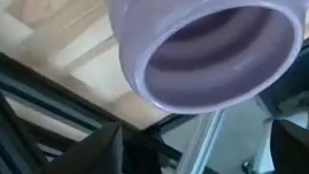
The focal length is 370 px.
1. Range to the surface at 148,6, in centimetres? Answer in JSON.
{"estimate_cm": 14.8}
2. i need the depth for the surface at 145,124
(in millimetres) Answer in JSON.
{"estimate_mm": 425}
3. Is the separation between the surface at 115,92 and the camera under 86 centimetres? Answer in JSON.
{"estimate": true}
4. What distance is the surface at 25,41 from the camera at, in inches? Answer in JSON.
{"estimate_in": 10.7}
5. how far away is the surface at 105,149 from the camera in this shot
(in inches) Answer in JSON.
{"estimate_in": 3.4}
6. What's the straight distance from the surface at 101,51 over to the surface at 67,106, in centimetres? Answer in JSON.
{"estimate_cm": 5.9}
